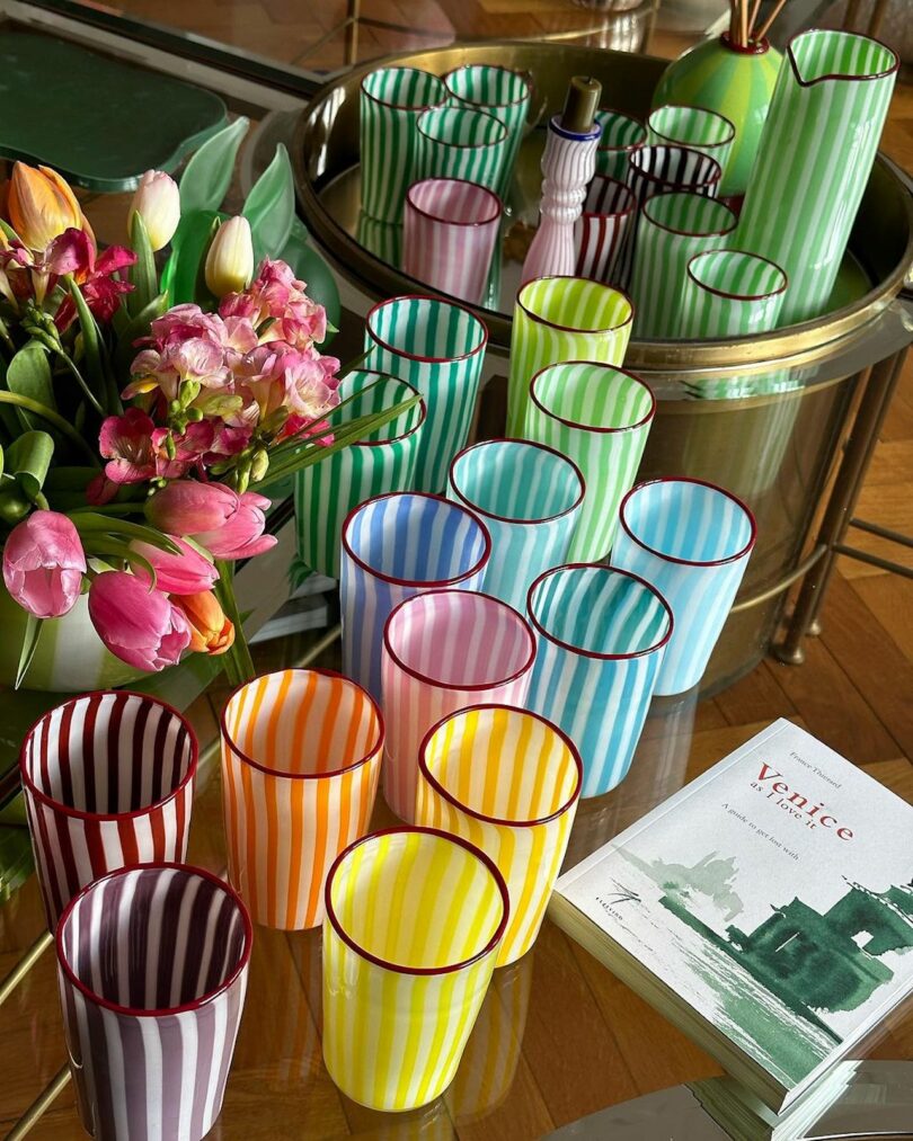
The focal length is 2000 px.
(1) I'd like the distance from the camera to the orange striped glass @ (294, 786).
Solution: 91.4 cm.
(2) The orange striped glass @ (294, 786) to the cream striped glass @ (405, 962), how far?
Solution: 10.4 cm.
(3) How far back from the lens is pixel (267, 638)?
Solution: 113.0 cm.
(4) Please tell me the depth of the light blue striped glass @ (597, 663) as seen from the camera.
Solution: 100.9 cm.
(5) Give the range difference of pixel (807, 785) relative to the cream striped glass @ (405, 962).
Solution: 19.0 cm.
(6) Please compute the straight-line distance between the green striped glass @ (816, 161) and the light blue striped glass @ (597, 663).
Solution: 44.6 cm.
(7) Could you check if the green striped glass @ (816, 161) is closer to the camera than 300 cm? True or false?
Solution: True.
